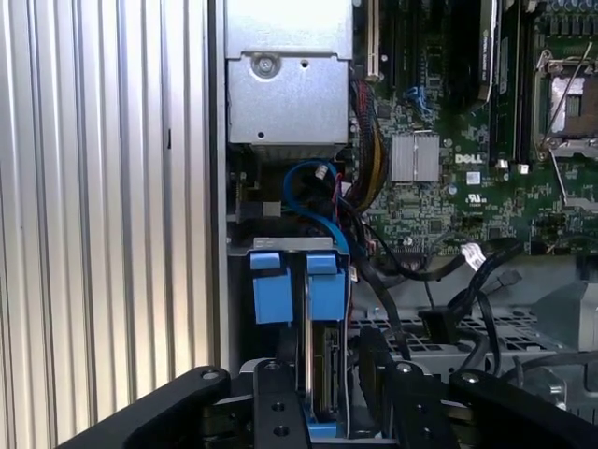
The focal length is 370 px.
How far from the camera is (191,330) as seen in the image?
369 millimetres

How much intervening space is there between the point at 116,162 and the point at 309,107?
0.795ft

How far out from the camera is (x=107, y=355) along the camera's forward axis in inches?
14.42

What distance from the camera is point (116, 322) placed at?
36.4 centimetres

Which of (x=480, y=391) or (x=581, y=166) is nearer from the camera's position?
(x=480, y=391)

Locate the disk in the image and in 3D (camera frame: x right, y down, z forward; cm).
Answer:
(322, 368), at (1.3, 8.2, 21.7)

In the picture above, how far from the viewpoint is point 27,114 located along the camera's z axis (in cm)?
34.5

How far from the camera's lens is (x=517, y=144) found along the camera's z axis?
0.327 m

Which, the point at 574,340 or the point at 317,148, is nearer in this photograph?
the point at 317,148

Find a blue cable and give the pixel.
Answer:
(289,188)

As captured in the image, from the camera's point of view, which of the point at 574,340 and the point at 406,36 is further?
the point at 406,36

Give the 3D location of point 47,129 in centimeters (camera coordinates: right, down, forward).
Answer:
(-24.0, -9.4, 34.7)

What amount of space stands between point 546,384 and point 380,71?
0.893 feet

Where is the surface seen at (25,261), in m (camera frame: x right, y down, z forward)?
(-0.267, 0.032, 0.355)

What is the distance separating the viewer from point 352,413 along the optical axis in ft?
0.741

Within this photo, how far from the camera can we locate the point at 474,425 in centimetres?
10.3

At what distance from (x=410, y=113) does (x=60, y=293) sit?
14.85 inches

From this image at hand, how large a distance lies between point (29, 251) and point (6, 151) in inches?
3.82

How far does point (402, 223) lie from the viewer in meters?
0.346
